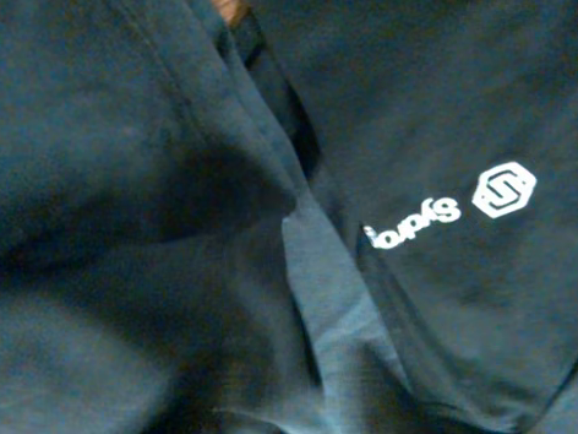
The small white logo located at 508,182 is positioned to the gripper's right.
The small white logo located at 508,182 sits 164 mm from the camera.
